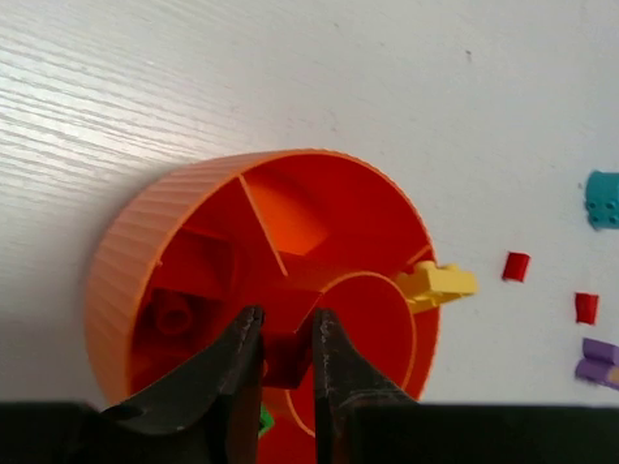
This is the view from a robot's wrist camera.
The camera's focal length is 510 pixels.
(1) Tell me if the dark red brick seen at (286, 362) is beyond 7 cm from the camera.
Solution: Yes
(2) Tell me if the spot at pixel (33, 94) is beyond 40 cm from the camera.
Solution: No
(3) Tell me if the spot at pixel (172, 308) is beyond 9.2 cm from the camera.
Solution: Yes
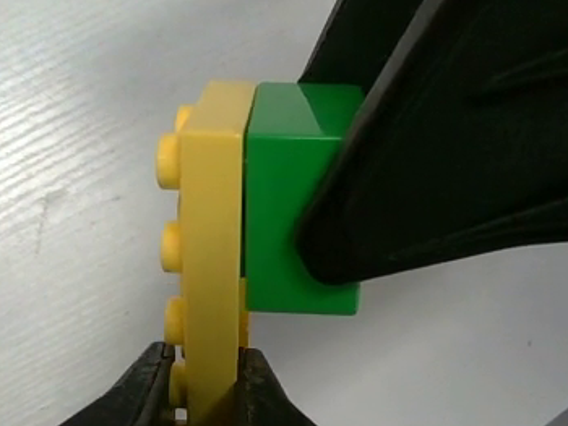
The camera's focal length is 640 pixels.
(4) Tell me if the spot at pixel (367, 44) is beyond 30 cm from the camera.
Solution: No
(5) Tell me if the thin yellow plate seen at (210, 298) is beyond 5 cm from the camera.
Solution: Yes
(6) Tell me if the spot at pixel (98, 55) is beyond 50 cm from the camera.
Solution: No
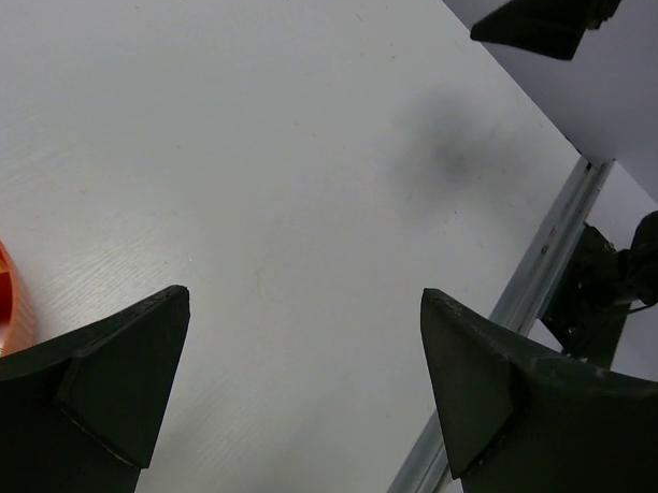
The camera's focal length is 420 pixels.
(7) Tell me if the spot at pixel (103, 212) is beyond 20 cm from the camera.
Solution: Yes
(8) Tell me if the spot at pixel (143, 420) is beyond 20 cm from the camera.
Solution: No
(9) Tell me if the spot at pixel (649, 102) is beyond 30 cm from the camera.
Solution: Yes
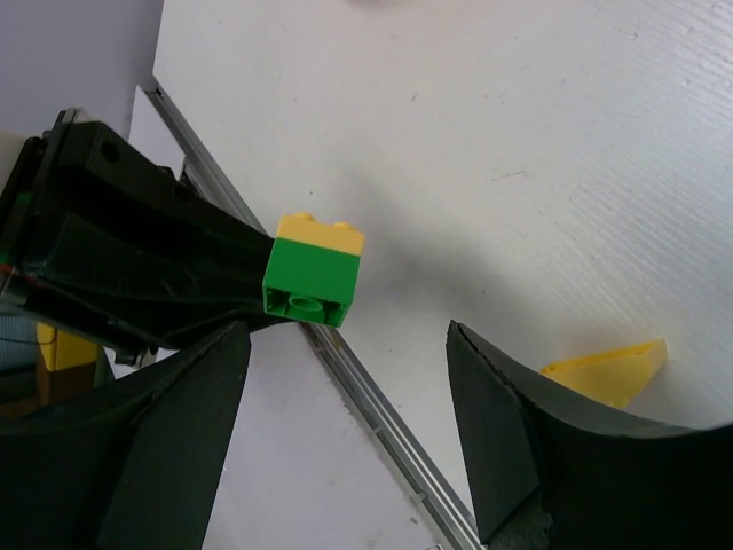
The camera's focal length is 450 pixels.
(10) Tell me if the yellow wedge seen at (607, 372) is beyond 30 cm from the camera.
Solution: No
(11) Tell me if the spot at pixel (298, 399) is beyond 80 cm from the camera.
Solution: No
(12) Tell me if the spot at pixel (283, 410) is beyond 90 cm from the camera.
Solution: No
